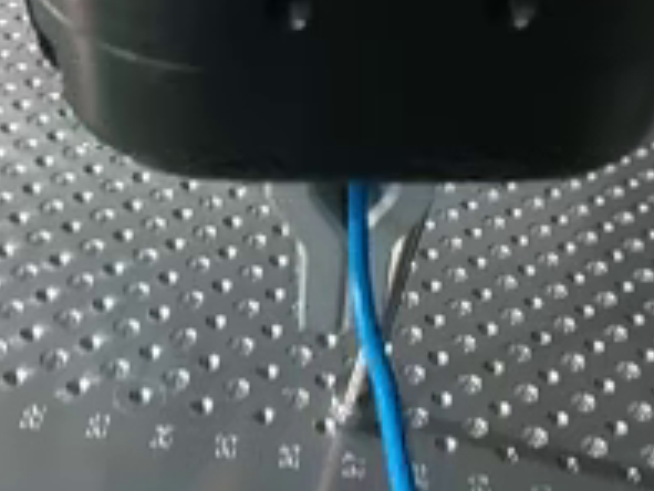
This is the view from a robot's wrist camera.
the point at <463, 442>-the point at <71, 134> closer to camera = point at <463, 442>
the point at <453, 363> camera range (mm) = 359
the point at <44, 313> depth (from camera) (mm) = 338
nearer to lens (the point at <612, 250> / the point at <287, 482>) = point at <287, 482>
